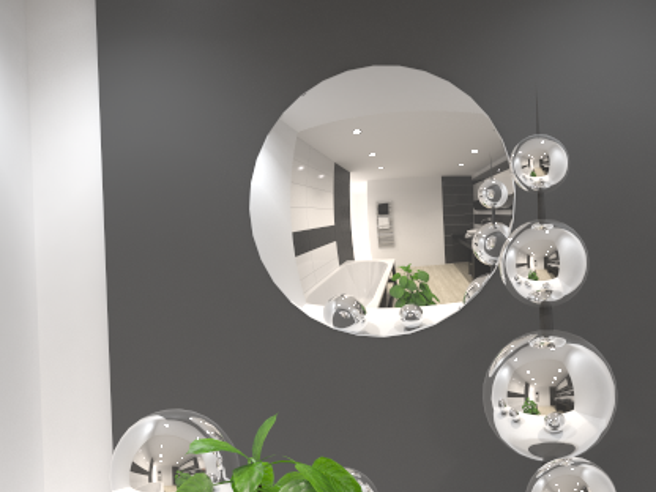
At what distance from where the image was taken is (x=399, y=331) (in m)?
3.17

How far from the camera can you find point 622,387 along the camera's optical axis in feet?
9.98

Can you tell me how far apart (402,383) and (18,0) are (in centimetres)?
133

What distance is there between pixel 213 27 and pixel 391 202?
617 millimetres

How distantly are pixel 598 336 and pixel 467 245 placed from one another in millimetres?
347

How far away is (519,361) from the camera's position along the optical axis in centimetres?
270

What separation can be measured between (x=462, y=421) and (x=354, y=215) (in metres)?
0.52

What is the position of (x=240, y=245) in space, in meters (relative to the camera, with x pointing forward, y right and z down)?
(3.28, -0.21, 0.00)

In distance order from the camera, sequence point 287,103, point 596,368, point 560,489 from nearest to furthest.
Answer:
point 560,489, point 596,368, point 287,103

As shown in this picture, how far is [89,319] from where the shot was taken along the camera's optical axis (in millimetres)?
3394

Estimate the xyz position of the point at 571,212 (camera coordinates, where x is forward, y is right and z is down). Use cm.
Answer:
(309, 53, -7)

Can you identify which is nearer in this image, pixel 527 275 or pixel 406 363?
pixel 527 275

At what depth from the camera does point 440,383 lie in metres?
3.14

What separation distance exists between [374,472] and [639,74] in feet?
3.46

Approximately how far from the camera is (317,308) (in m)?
3.21

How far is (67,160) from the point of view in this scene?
3430 mm

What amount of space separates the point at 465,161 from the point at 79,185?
37.8 inches

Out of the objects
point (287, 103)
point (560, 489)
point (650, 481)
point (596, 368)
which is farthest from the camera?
point (287, 103)

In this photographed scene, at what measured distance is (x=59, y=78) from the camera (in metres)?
3.45

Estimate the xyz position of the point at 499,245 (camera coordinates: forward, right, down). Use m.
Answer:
(3.12, 0.38, 0.00)

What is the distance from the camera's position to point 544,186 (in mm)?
2770

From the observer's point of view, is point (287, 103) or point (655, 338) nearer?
point (655, 338)
